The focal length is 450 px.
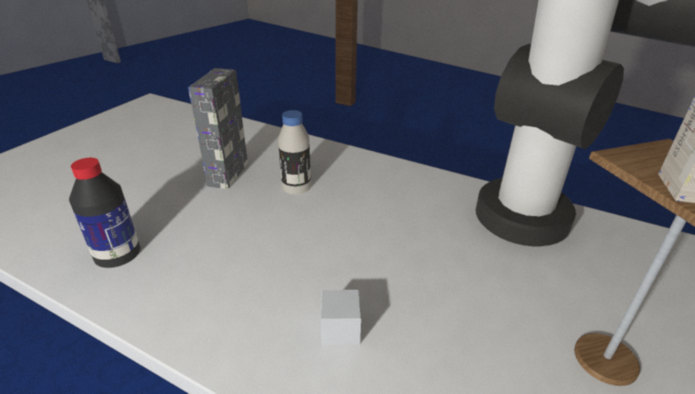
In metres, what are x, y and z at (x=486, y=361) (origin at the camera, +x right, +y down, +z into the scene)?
(0.148, 0.175, 0.476)

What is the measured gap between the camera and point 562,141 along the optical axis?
0.567 metres

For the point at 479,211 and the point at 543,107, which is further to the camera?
the point at 479,211

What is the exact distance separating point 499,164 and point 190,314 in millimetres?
1871

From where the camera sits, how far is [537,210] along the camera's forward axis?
2.062 ft

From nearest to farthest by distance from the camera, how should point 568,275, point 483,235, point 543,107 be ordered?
point 543,107 → point 568,275 → point 483,235

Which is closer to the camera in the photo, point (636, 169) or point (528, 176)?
point (636, 169)

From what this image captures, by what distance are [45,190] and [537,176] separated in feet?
2.498

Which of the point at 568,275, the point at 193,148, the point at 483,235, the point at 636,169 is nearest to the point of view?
the point at 636,169

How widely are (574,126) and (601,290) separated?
8.27 inches

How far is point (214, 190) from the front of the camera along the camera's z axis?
0.743 m

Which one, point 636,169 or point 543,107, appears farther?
point 543,107

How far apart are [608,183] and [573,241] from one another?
1.607 m

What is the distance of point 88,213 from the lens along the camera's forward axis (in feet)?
1.761

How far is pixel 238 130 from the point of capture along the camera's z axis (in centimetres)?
75.5

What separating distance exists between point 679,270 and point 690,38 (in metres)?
0.295

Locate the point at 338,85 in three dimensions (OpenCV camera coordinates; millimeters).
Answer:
(-56, -659, 2660)

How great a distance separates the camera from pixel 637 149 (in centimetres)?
39.7

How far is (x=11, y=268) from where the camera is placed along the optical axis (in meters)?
0.585

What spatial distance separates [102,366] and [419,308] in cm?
105.2

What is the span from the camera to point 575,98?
0.513 meters

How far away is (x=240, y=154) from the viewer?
2.550 ft

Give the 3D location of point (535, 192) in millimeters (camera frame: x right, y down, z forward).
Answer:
(257, -6, 612)
